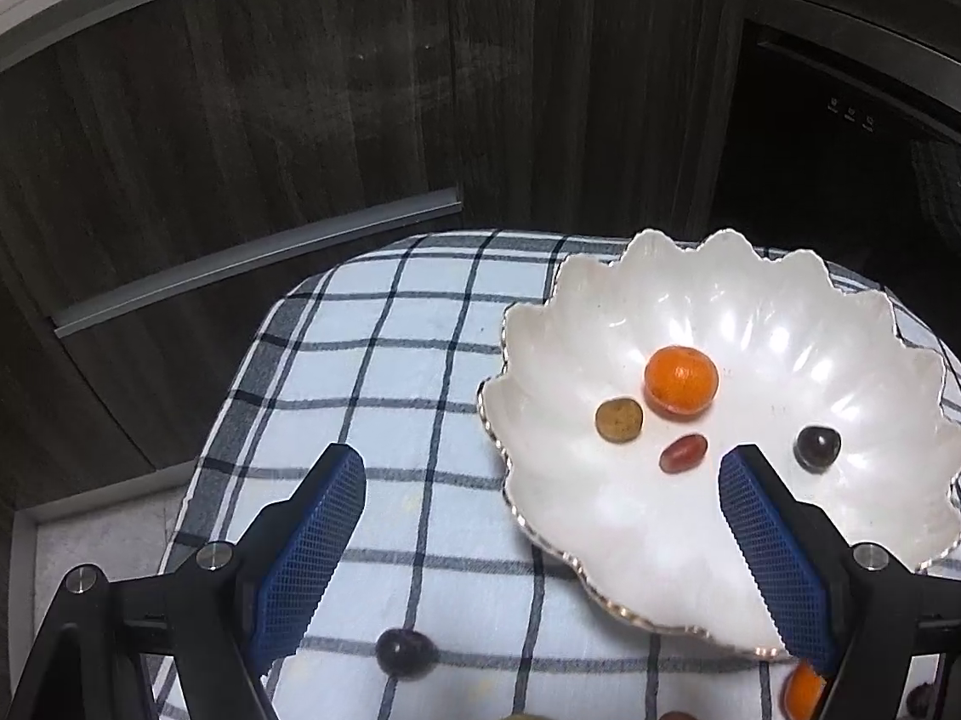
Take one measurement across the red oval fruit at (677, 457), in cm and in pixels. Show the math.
Real span: about 3.1 cm
Edge pixels: (659, 467), (707, 443)
Span in pixels = sqrt((707 - 659)^2 + (467 - 443)^2) = 54 px
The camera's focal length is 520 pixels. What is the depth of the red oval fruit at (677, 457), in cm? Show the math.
Depth = focal length * real span / span in pixels = 520 * 3.1 / 54 = 29.9 cm
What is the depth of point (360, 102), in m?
0.517
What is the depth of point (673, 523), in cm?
26.6
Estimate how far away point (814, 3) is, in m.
0.495
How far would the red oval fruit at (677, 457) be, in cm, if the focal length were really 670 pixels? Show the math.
Depth = focal length * real span / span in pixels = 670 * 3.1 / 54 = 38.5 cm
